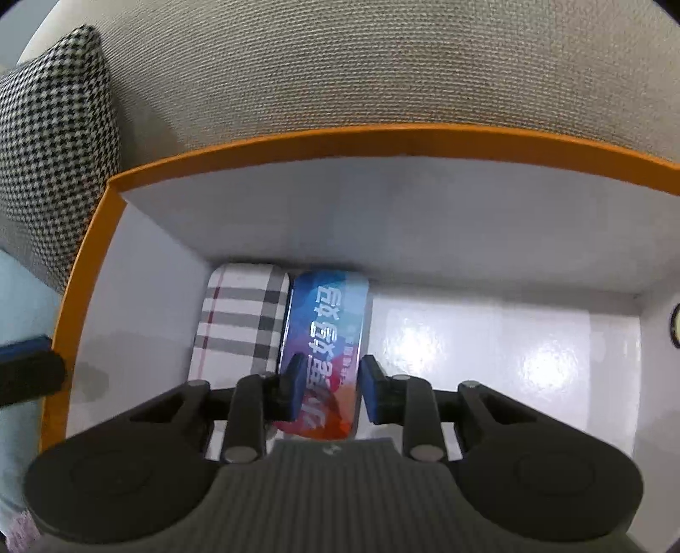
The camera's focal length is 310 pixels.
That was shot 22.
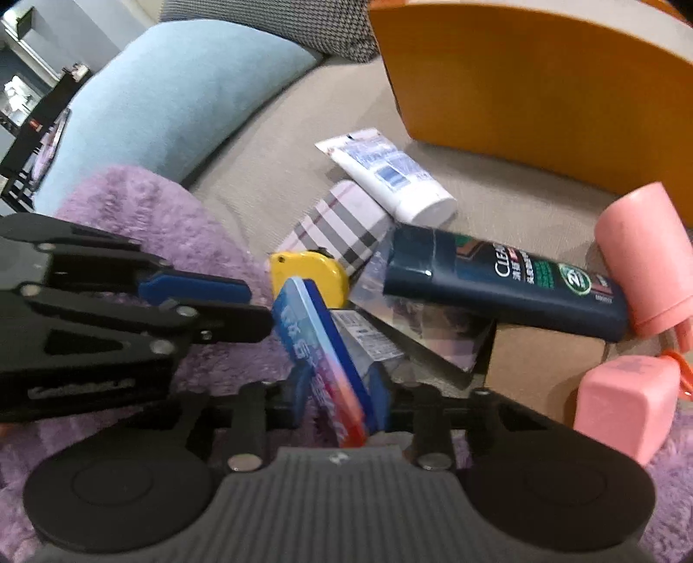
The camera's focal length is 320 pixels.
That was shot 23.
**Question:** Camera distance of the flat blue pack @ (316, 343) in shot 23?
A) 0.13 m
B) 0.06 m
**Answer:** A)

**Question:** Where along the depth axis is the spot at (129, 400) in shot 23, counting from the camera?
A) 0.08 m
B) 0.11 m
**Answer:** A)

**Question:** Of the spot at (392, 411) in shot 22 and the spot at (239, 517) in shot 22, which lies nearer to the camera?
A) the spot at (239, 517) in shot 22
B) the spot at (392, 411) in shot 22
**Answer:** A)

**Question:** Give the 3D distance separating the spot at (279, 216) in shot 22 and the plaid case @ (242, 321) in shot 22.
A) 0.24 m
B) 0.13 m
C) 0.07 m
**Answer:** C)

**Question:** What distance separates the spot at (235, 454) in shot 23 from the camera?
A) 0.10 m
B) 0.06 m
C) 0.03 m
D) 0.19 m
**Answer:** B)

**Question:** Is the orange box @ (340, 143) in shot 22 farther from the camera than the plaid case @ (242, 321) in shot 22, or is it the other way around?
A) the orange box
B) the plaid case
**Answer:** B)

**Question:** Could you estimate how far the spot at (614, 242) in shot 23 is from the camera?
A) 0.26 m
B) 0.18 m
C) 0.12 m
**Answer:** C)

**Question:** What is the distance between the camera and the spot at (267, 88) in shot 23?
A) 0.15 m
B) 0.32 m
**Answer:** B)

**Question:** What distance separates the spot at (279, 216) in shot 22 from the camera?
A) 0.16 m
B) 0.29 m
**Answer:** A)

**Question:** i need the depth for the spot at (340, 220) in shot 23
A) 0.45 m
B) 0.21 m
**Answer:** B)

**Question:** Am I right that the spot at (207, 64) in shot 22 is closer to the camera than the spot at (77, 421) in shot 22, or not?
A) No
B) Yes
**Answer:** A)

